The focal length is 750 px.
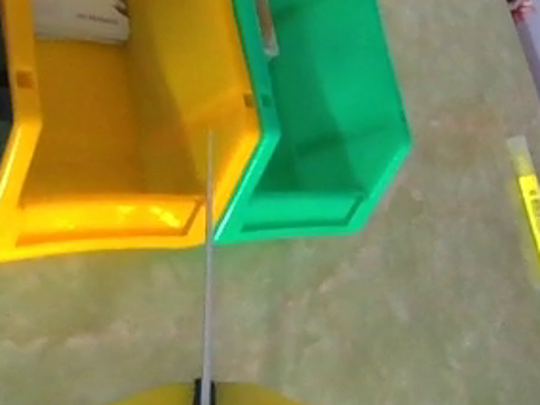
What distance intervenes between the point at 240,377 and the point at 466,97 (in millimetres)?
365

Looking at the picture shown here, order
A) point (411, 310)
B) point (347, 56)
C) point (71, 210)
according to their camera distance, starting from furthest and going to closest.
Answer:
point (411, 310), point (347, 56), point (71, 210)

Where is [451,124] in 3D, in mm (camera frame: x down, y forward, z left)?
(-65, 628, -148)

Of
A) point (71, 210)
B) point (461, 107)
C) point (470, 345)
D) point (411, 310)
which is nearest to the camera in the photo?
point (71, 210)

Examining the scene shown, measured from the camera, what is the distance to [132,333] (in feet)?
1.18

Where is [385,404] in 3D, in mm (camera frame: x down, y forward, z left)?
(124, 484, -70)

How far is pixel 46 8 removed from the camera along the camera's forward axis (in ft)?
1.14

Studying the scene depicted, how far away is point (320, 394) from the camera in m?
0.44

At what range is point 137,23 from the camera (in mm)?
380

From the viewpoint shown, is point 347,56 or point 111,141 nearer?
point 111,141

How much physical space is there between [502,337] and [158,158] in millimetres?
354

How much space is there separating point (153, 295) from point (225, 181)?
7.3 cm

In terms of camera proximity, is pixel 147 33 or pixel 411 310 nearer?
pixel 147 33

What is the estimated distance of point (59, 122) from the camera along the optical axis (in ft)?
1.15

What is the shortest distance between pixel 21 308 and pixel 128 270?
0.06 metres

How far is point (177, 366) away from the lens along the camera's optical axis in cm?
37.5

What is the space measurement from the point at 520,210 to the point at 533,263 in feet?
0.15

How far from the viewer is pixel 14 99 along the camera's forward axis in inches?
9.87

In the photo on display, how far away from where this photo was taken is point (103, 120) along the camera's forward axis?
367 mm

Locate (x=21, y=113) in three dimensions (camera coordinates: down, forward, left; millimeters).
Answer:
(-31, 251, 86)

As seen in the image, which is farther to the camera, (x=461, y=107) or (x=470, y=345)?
(x=461, y=107)

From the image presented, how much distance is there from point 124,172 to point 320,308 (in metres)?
0.16

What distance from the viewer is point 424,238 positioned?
560 millimetres
